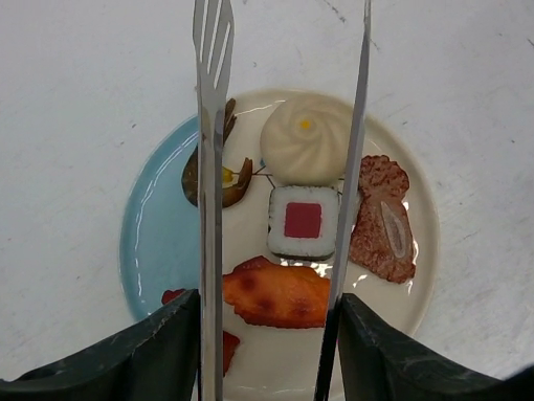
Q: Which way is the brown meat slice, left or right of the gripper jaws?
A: right
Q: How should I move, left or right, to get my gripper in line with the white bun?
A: right
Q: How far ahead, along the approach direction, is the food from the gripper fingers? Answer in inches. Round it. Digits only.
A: 3
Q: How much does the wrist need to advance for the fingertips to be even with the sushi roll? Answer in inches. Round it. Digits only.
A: 3
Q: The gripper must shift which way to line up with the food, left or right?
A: right
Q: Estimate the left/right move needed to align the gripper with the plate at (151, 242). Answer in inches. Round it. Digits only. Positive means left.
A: 3
